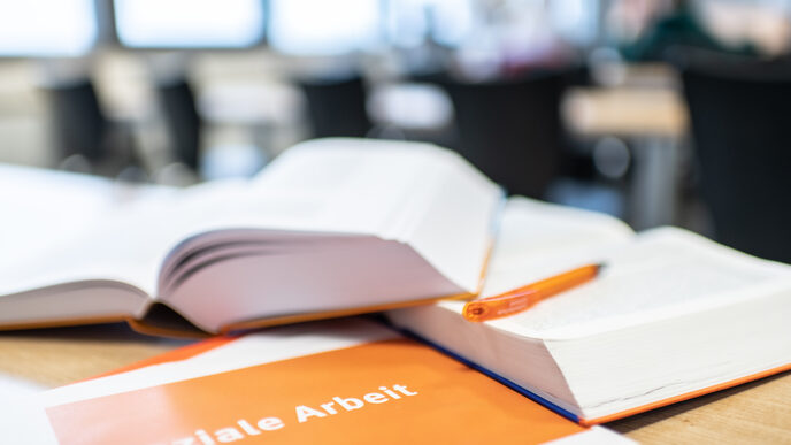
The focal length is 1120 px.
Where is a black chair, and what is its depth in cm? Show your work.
Position in the image: (511, 129)
Opposite edges: (476, 83), (550, 181)
Apparent size = sqrt((550 - 476)^2 + (181 - 83)^2) = 123 px
Physical size: about 46.0 cm
Depth = focal length * physical size / apparent size = 1120 * 46.0 / 123 = 418.9 cm
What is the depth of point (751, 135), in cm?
247.7
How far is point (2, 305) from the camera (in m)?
1.320
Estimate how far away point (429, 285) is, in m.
1.215
